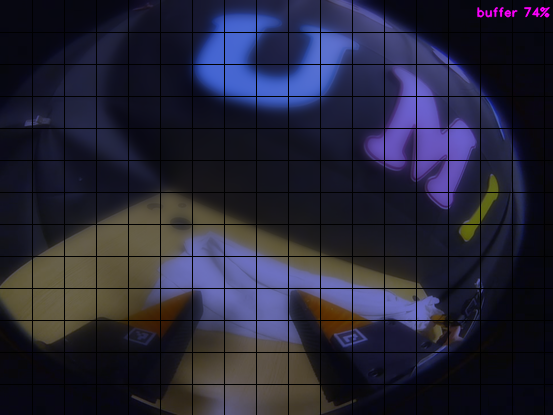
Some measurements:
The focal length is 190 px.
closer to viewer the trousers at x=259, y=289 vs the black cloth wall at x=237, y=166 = trousers
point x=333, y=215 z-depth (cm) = 43.9
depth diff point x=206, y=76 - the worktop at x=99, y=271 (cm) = 9.0
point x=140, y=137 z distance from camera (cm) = 36.9
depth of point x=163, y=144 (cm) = 38.4
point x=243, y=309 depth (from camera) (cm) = 25.8
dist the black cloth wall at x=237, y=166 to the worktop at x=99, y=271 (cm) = 37.5
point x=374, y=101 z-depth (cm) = 26.8
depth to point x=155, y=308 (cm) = 8.8
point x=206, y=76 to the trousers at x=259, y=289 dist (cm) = 49.1
